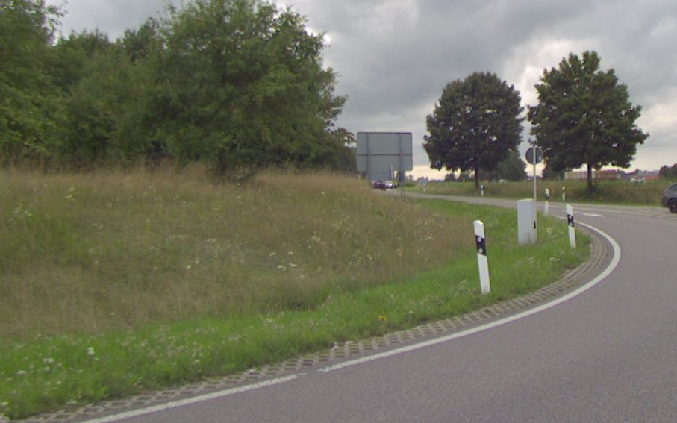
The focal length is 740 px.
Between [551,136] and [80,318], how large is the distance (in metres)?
49.4

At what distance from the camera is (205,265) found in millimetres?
13084

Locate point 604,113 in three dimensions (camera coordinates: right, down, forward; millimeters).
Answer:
(19558, -6917, 52586)

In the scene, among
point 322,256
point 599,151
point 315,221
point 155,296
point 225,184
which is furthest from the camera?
point 599,151

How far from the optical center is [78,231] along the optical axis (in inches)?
513

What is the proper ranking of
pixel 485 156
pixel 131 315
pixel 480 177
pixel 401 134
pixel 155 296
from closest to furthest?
pixel 131 315, pixel 155 296, pixel 401 134, pixel 485 156, pixel 480 177

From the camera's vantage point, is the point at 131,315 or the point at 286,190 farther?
the point at 286,190

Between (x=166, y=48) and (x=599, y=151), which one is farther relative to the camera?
(x=599, y=151)

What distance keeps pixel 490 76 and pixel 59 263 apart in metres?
64.7

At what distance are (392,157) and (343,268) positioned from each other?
97.8 feet

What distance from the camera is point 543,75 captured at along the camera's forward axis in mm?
56312

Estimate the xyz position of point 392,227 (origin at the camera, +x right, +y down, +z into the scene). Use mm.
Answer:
(1428, 388, 18858)

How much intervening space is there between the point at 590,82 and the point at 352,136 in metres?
23.0

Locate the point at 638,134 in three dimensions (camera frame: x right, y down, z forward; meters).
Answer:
(21.98, -5.39, 52.29)

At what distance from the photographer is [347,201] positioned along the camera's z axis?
22.8m

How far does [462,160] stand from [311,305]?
60801mm

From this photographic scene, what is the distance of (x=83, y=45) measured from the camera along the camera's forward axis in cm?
4990

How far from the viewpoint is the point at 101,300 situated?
383 inches

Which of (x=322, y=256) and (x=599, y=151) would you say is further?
(x=599, y=151)

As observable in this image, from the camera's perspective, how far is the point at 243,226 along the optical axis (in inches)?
613

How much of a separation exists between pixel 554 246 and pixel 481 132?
2127 inches

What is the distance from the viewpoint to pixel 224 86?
23192 mm

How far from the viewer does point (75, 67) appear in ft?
142
